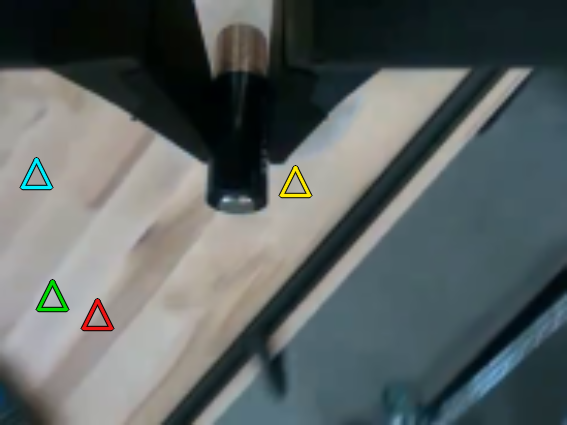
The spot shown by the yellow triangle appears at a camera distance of 386mm.
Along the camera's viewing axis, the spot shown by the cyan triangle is 355mm out.
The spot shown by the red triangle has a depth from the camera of 383mm.
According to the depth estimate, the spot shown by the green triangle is 373mm from the camera.
